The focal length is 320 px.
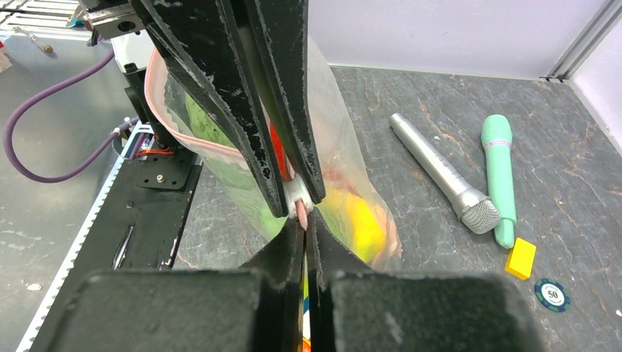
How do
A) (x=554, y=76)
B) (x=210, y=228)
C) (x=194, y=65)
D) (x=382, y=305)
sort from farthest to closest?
(x=554, y=76) → (x=210, y=228) → (x=194, y=65) → (x=382, y=305)

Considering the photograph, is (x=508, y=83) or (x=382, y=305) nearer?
(x=382, y=305)

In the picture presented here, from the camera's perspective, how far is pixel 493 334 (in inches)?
1.17

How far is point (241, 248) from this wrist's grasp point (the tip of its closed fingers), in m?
0.28

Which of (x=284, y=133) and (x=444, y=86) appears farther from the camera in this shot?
(x=444, y=86)

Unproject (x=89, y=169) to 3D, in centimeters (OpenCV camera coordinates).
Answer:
(-32.7, -1.2, 46.7)

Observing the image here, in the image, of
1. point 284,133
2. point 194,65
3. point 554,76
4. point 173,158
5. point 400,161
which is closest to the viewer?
point 194,65

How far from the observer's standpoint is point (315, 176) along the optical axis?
0.11 metres

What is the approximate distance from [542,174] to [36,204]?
752 mm

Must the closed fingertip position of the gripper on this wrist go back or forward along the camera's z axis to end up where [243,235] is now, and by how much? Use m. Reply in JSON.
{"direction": "forward", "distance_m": 0.269}

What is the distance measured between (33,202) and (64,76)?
0.932 feet

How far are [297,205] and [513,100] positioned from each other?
0.66m

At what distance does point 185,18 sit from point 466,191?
0.43 m

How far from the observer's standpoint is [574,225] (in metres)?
0.45

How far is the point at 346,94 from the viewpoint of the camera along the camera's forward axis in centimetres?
59.9

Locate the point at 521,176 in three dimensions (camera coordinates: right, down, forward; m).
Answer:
(0.340, -0.001, 0.503)

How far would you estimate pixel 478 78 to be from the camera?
652mm

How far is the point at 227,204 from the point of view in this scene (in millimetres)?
444

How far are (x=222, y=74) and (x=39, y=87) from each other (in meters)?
0.68

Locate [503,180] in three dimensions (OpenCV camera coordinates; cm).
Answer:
(28.1, 0.5, 45.6)

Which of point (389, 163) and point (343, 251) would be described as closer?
point (343, 251)

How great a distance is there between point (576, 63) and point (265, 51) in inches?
33.81

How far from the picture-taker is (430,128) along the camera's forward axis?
55.7 centimetres

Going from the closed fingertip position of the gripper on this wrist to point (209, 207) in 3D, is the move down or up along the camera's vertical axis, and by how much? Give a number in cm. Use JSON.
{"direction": "down", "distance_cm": 2.6}

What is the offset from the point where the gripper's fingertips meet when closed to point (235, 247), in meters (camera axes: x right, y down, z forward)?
(-0.094, 0.074, 0.259)

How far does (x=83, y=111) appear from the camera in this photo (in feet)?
1.76

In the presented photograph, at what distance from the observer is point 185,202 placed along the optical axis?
1.450ft
